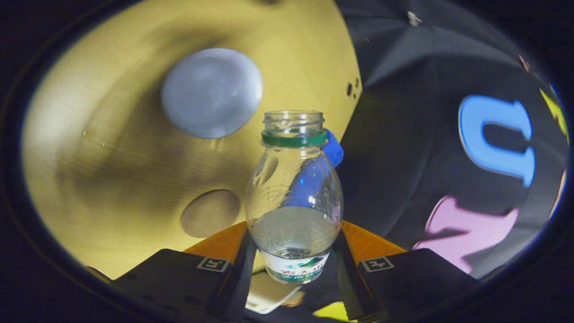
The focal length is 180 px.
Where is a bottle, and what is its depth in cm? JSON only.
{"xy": [295, 189], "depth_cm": 9.0}
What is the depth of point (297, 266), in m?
0.102
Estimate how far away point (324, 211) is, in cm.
9.5
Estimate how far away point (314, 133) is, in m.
0.088
